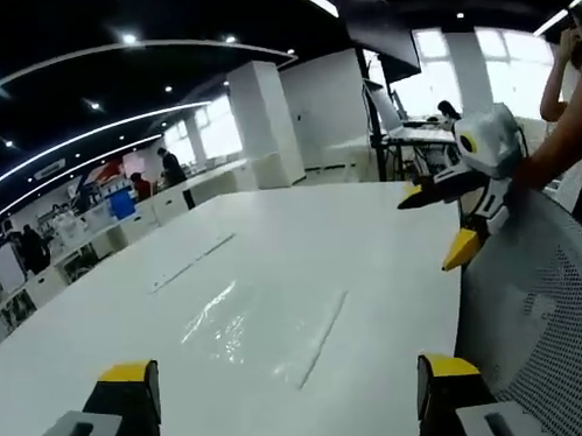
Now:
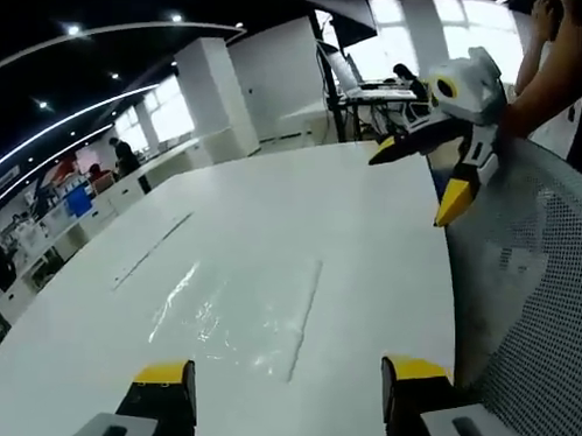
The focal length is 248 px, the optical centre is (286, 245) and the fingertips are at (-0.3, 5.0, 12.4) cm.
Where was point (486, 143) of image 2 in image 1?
[499, 196]
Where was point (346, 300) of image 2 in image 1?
[364, 327]
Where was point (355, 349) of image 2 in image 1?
[369, 367]
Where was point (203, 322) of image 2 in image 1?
[233, 332]
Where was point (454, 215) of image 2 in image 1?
[461, 260]
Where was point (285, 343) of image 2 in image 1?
[302, 357]
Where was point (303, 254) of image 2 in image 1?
[331, 284]
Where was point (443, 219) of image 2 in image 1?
[450, 264]
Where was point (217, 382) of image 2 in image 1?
[237, 384]
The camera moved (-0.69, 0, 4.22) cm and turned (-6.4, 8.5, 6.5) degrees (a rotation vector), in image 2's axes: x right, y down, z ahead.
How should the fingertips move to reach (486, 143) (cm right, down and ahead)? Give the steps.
Same point in image 1: (499, 196)
Lens distortion: large, but it has little effect on this depth
Without the rotation = (499, 196) rotated by (6.4, -8.5, -6.5) degrees = (440, 153)
Parallax in x = 440 − 486 = -46 px
Pixels from centre = 440 − 286 = 154 px
Depth = (focal length × move right − pixels from centre × move ahead) / parallax = (248 × (-0.69) − 154 × 4.22) / (-46) = (-171.12 − 649.88) / (-46) = -821 / (-46) = 17.8 cm
Right of the camera ≈ 21.1 cm
Down from the camera ≈ -10.7 cm
Offset = (right, down, depth) − fingertips = (21.1, -10.7, 17.8) − (-0.3, 5.0, 12.4) = (21.4, -15.7, 5.4) cm
Between the fingers? no
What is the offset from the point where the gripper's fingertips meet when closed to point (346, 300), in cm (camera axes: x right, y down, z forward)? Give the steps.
Same point in image 1: (364, 327)
Lens distortion: too large to triangulate
Depth ≈ 26.6 cm
Right of the camera ≈ 6.8 cm
Down from the camera ≈ 6.1 cm
Offset = (right, down, depth) − fingertips = (6.8, 6.1, 26.6) − (-0.3, 5.0, 12.4) = (7.1, 1.1, 14.2) cm
Between the fingers? no
